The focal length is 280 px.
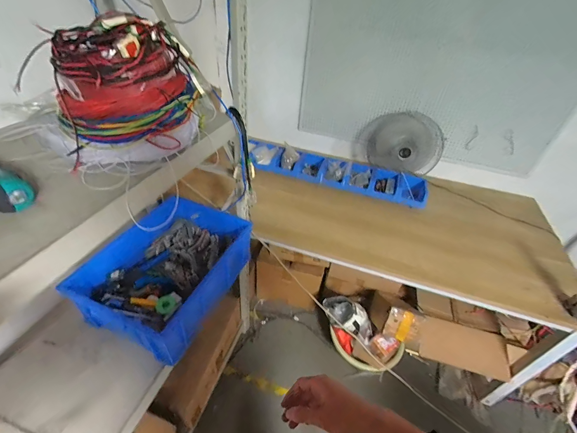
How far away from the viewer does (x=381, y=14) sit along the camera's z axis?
105.5cm

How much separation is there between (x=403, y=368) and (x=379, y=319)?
0.326m

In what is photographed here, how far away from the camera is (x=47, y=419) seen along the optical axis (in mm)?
684

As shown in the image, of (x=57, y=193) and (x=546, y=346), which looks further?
(x=546, y=346)

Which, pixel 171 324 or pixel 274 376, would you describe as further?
pixel 274 376

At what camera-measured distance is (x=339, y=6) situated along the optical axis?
1.216 metres

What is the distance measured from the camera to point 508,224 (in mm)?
1383

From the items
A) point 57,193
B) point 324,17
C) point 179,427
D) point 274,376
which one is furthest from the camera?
point 274,376

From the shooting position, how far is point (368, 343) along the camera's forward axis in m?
1.383

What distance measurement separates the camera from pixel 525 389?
1.372 meters

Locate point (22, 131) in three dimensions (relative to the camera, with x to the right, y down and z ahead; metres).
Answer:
(-0.546, -0.175, 0.584)

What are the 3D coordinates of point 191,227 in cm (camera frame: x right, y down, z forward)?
(-37.0, 4.0, 109.0)

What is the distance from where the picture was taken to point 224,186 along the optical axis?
1246 millimetres

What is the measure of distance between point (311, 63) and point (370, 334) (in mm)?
1386

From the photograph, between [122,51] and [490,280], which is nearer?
[122,51]

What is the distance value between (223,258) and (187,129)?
0.477m

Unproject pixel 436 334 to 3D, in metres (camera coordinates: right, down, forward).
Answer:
(0.673, 0.538, 1.295)

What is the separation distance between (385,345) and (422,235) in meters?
0.561

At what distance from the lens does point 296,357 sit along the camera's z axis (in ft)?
5.152

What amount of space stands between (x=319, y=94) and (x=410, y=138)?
0.526 m

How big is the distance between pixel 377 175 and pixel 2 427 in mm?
1486

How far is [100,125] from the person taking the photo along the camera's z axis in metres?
0.519

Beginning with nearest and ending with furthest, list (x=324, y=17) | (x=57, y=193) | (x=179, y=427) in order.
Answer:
(x=57, y=193), (x=179, y=427), (x=324, y=17)
